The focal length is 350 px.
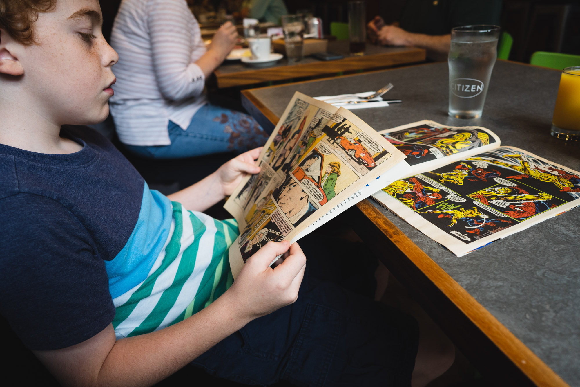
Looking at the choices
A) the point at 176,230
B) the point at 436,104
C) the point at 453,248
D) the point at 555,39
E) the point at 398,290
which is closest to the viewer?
the point at 453,248

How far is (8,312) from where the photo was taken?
1.36ft

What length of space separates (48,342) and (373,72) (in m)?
1.24

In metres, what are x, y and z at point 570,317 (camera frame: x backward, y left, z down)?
(-0.32, -0.26, 0.11)

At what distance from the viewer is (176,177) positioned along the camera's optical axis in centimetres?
145

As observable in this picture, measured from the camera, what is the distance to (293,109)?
0.76 m

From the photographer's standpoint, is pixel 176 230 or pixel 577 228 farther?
pixel 176 230

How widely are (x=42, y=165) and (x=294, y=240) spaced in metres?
0.37

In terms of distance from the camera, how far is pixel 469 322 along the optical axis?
0.33 meters

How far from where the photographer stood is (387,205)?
0.51 m

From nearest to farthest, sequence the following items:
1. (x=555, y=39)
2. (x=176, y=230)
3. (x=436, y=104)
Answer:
(x=176, y=230) → (x=436, y=104) → (x=555, y=39)

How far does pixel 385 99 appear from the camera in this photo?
3.12ft

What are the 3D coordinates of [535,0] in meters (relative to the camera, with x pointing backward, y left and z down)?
(-3.00, -2.10, -1.65)

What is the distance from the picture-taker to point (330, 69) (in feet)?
4.89

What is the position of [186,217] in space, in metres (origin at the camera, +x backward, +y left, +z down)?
(-0.73, 0.22, 0.05)

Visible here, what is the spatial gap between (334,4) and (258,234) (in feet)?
18.3

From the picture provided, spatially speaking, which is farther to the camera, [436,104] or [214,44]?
[214,44]

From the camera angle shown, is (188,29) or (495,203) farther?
(188,29)

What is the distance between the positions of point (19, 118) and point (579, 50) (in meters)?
3.59

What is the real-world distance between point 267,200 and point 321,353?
0.27m

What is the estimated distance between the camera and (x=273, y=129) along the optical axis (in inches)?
35.4

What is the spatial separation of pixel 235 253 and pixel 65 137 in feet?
1.23

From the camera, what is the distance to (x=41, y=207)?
0.43m
